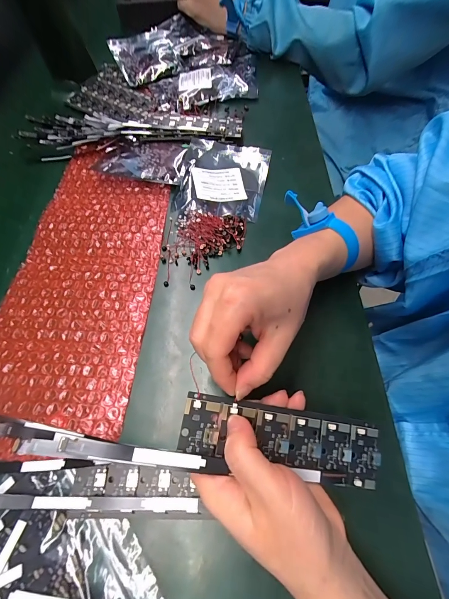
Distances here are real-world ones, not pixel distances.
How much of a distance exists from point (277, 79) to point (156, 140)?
26.2 centimetres

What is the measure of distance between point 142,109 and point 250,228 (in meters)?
0.263

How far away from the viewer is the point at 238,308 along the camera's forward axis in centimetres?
13.9

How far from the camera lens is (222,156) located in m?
0.324

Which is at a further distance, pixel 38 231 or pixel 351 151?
pixel 351 151

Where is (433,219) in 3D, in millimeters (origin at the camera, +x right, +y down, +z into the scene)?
(142, -55, 182)

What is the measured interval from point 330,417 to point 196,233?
20.8cm

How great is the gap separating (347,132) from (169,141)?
1.635 feet

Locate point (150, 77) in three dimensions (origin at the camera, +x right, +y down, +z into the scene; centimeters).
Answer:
(-11.3, -33.9, 40.9)

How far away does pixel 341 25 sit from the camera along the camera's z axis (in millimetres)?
402

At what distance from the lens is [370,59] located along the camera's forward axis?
41.2 centimetres

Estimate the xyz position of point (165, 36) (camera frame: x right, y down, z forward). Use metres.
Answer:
(-0.102, -0.453, 0.461)

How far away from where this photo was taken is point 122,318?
0.245m

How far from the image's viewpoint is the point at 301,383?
0.217 metres

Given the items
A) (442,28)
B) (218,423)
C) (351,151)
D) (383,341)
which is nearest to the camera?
(218,423)

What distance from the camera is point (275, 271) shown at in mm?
164

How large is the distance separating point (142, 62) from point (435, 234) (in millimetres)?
486

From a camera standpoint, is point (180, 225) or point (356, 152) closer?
point (180, 225)

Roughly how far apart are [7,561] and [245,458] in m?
0.177

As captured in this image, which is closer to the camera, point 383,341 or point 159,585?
point 159,585

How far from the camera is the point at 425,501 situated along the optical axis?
197mm

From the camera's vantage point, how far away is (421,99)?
1.916 ft

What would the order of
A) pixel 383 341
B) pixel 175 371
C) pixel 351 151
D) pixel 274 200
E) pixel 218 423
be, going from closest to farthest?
1. pixel 218 423
2. pixel 175 371
3. pixel 383 341
4. pixel 274 200
5. pixel 351 151
